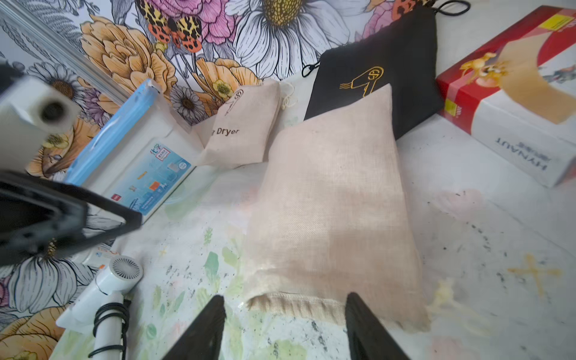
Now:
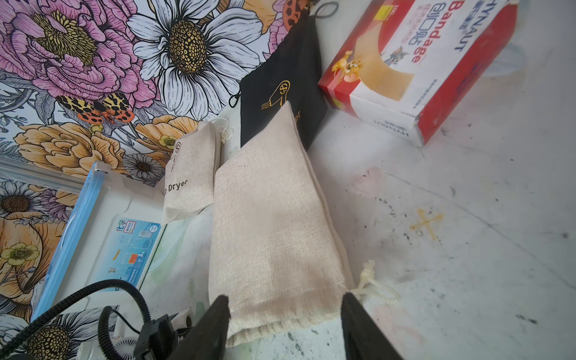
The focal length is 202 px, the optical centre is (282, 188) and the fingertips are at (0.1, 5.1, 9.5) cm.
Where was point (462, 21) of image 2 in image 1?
out of view
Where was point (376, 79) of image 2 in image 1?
[526, 93]
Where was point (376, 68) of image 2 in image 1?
[527, 81]
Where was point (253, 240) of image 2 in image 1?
[310, 205]
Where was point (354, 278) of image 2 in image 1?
[426, 294]
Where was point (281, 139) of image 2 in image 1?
[372, 118]
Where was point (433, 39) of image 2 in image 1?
out of view
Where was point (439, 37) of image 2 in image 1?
out of view
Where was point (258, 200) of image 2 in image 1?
[323, 168]
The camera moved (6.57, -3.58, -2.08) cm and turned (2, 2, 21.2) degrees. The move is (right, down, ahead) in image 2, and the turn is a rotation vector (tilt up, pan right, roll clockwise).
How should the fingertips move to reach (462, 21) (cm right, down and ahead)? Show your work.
Same point in image 1: out of view, so can't triangulate
Estimated depth ≈ 16.3 cm
Right of the camera ≈ 14.5 cm
Down from the camera ≈ -12.6 cm
Offset = (right, down, depth) − fingertips = (14.5, -12.6, 16.3) − (0.1, 5.1, 9.5) = (14.4, -17.7, 6.8) cm
Between the fingers? no
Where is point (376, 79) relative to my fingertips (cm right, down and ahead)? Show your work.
Same point in image 1: (526, 93)
Lens distortion: small
Without the rotation = (526, 93) rotated by (-2, -2, -21.2) degrees = (459, 29)
Shift in x = 459 − 376 = 83 px
Pixels from centre = 459 − 282 = 177 px
Depth = (focal length × move right − pixels from centre × move ahead) ÷ shift = (202 × 6.57 − 177 × (-2.08)) ÷ 83 = (1327.14 − (-368.16)) ÷ 83 = 1695.3 ÷ 83 = 20.4 cm
Right of the camera ≈ 9.6 cm
Down from the camera ≈ -10.2 cm
Offset = (right, down, depth) − fingertips = (9.6, -10.2, 20.4) − (0.1, 5.1, 9.5) = (9.5, -15.3, 10.9) cm
Between the fingers? no
